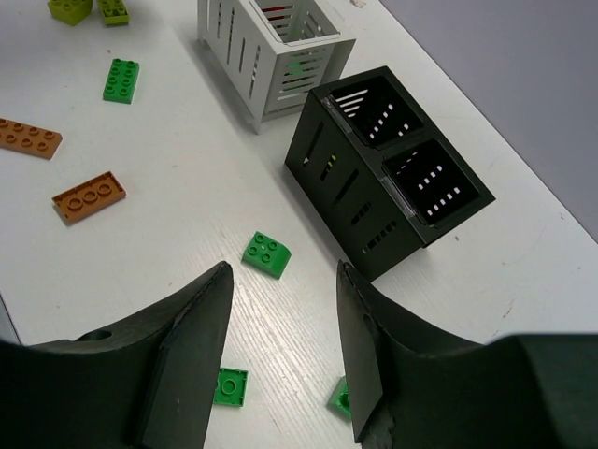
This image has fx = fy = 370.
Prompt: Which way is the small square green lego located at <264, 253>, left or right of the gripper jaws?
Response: left

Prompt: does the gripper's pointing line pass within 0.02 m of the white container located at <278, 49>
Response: no

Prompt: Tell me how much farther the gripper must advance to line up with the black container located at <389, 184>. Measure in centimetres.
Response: approx. 16.3 cm

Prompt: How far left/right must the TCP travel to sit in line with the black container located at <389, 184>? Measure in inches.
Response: right: 3.4 in

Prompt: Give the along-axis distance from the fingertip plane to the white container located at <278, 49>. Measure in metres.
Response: approx. 0.300 m

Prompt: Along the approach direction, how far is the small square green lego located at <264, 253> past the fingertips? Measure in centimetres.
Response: approx. 14.9 cm

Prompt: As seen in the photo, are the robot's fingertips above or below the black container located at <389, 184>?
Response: below

